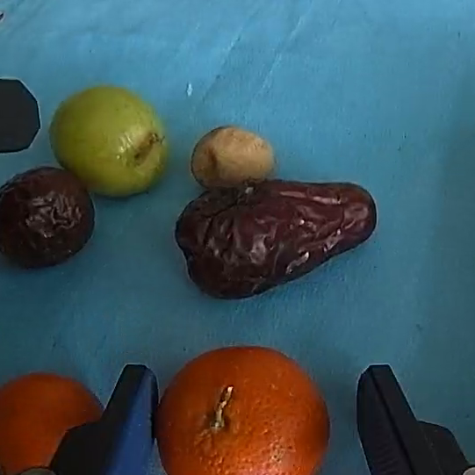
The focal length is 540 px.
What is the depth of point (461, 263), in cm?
14.5
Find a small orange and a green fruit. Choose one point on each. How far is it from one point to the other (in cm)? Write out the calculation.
Small orange: pixel (242, 420), depth ≈ 10.3 cm
Green fruit: pixel (105, 134), depth ≈ 16.7 cm
Difference in the image plane ≈ 8.3 cm
Depth difference = 16.7 - 10.3 = 6.4 cm
Distance = sqrt(difference in the image plane^2 + depth difference^2) = sqrt(8.3^2 + 6.4^2) = 10.5 cm
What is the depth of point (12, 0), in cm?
30.4
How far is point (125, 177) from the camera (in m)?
0.17
